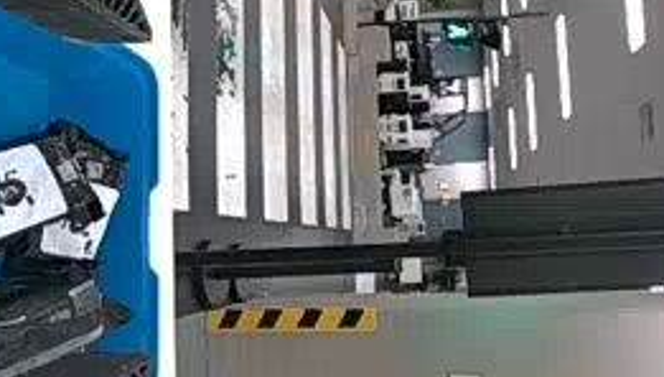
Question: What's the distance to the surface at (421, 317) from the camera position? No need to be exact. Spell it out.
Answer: two hundred thirty-nine centimetres

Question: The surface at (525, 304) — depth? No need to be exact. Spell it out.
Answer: two hundred thirty-five centimetres

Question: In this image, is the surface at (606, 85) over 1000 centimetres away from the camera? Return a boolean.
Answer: false

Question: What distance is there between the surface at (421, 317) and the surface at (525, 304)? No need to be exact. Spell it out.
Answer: forty-five centimetres

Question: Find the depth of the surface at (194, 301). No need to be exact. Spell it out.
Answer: two hundred forty-seven centimetres

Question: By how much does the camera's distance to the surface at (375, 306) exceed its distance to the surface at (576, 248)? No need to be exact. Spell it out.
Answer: ninety-three centimetres

